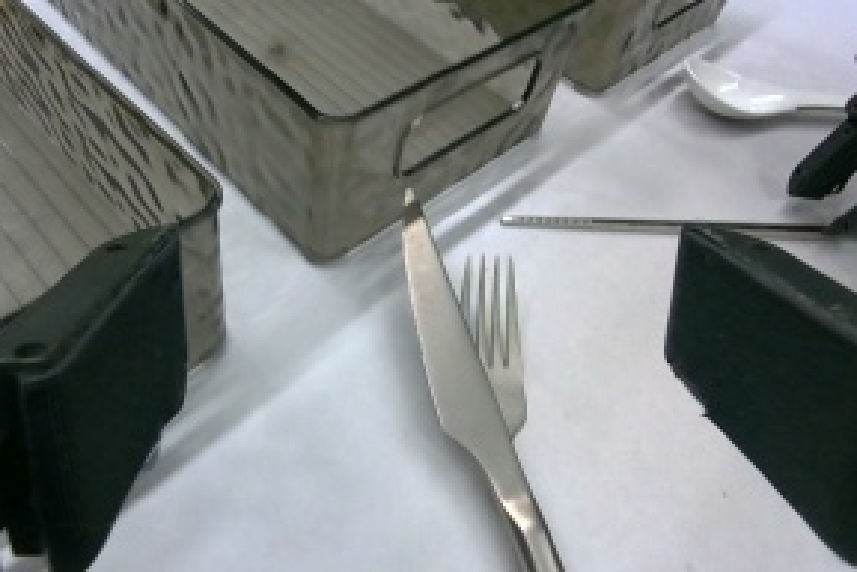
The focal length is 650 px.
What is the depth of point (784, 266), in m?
0.08
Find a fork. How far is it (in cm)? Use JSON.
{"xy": [498, 341], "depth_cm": 24.4}
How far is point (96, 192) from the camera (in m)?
0.27
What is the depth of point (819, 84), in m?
0.39
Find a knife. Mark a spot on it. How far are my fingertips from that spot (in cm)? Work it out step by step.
Where the fingertips would meet: pixel (432, 257), depth ≈ 11.4 cm
Knife: pixel (468, 409), depth ≈ 20.6 cm
Forward = object depth − fingertip depth = 20.6 − 11.4 = 9.2 cm
Right of the fingertips ≈ 1.9 cm
Down from the fingertips ≈ 5.5 cm
Straight-line distance = √(forward² + right² + down²) = √(9.2² + 1.9² + 5.5²) = 10.9 cm
